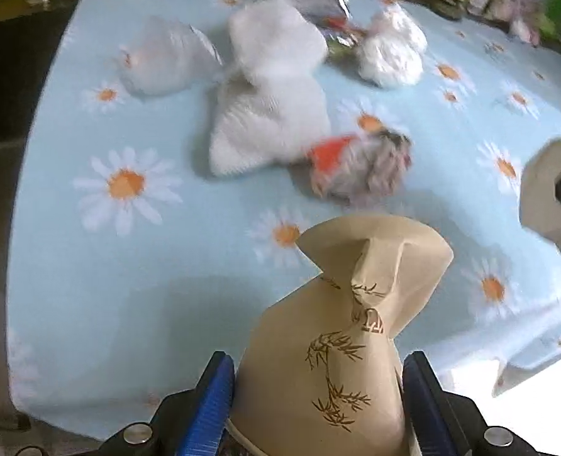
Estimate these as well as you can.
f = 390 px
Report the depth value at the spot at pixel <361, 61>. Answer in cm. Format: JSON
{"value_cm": 30.7}
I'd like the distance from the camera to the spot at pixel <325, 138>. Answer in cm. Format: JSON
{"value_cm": 24.4}
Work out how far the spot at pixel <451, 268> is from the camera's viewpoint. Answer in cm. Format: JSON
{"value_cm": 23.5}
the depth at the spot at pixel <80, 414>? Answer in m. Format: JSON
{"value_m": 0.169}
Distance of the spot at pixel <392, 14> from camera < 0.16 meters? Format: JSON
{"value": false}
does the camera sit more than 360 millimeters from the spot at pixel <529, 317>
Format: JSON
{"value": false}
